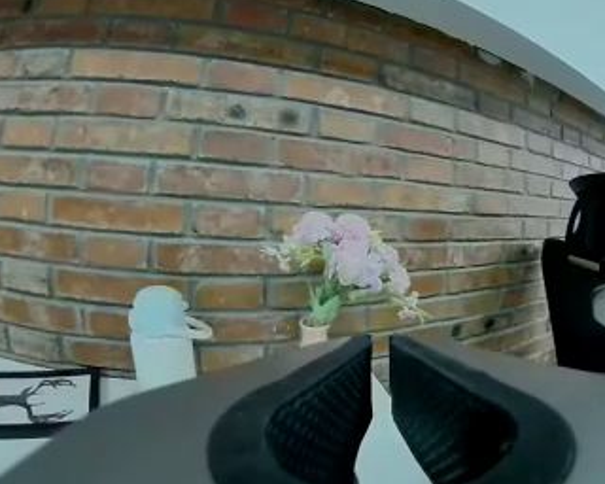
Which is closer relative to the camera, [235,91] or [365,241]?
[365,241]

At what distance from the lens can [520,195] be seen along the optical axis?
553 millimetres

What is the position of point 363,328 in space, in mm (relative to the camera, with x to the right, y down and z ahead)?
(110, 164, 526)

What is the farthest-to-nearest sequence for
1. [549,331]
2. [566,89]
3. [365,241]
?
[549,331], [566,89], [365,241]

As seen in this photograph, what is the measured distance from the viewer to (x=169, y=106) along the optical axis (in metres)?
0.412

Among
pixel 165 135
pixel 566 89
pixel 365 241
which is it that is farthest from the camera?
pixel 566 89

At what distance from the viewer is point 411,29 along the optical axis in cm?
44.1

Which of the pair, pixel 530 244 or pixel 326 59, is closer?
pixel 326 59

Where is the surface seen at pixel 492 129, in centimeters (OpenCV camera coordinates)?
(42.0, -25.1, 51.2)

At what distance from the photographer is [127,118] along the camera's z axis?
40.5 centimetres

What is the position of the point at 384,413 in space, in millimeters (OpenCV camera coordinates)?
(110, 261, 393)

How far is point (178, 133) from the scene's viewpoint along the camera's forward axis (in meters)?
0.422

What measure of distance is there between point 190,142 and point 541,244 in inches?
32.97

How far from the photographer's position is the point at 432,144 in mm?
493

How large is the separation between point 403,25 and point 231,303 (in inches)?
23.79

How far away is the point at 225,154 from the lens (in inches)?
17.28

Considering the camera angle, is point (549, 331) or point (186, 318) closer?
point (186, 318)

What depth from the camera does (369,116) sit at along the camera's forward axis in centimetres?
46.4

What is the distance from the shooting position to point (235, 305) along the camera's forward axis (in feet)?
1.576

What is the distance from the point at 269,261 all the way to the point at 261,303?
7.1 centimetres

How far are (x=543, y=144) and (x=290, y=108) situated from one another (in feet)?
2.174

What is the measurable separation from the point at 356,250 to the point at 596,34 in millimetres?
887

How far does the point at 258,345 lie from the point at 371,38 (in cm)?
58.6
